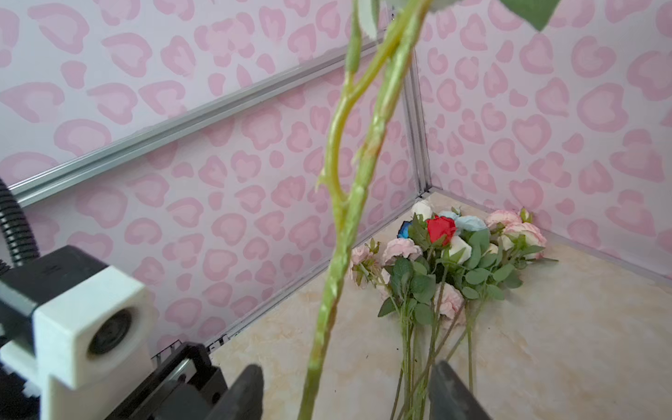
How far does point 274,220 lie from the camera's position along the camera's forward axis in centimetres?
72.8

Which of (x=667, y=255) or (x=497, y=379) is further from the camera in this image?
(x=667, y=255)

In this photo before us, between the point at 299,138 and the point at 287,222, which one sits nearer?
the point at 299,138

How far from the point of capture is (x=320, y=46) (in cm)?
64.7

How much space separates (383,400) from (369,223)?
468 millimetres

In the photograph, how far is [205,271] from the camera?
0.681m

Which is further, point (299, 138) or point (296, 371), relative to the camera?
point (299, 138)

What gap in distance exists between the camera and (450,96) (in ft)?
2.320

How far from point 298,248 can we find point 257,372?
70.2 centimetres

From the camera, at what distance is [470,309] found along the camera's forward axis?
21.39 inches

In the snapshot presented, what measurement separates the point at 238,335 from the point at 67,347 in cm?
58.9

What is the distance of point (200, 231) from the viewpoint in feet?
2.127

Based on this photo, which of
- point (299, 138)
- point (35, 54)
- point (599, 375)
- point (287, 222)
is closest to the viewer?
point (599, 375)

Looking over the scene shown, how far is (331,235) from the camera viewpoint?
32.47 inches

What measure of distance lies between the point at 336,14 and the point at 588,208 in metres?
0.605

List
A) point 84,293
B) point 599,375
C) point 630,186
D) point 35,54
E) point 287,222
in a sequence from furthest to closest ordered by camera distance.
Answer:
point 287,222
point 630,186
point 35,54
point 599,375
point 84,293

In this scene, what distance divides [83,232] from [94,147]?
141mm

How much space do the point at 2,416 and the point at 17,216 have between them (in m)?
0.100

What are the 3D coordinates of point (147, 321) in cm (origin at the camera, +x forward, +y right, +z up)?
(13.9, -8.2, -4.6)

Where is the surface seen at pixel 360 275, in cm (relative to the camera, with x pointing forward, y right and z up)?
(64.9, 5.2, -12.7)

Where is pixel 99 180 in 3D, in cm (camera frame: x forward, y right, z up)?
(53.3, -39.8, 4.7)

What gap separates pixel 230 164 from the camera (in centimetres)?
63.5

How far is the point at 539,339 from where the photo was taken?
18.63 inches
